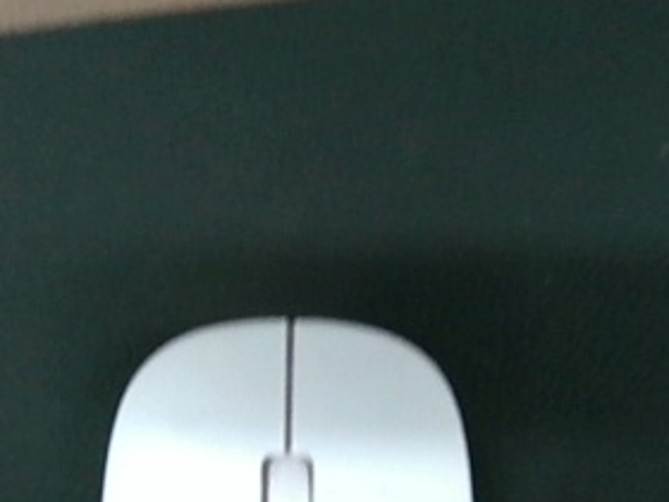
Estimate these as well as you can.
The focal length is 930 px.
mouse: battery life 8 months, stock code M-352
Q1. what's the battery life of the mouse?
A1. 8 months

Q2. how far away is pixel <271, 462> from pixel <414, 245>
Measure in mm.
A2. Around 44 mm

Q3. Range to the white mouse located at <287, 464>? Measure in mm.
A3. Around 145 mm

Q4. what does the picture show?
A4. A close view of the front part of a white computer mouse on a dark greenish surface.

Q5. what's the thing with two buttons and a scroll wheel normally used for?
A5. Moving a computer's cursor and clicking

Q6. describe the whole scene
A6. A white computer mouse sits at the bottom of the view, partly cut off, with its two buttons and the top of its scroll wheel showing. It's on a plain dark green surface, with a strip of beige along the top left edge. The image is a bit blurry and nothing else stands out.

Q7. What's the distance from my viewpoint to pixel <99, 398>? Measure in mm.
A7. Around 159 mm

